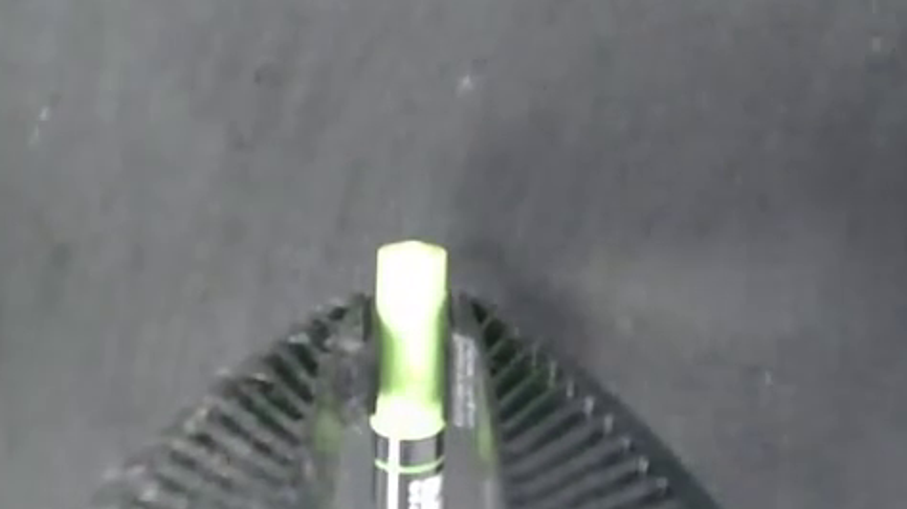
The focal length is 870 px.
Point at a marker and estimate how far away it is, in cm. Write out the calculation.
Position in the image: (410, 299)
Opposite edges: (375, 456), (442, 457)
Apparent span = √((442 - 375)² + (457 - 456)²) = 67 px
Real span ≈ 1.0 cm
Distance = focal length · real span / apparent span = 870 · 1.0 / 67 = 13.0 cm
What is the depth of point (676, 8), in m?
0.115
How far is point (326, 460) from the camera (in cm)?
10.2
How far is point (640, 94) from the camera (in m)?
0.122
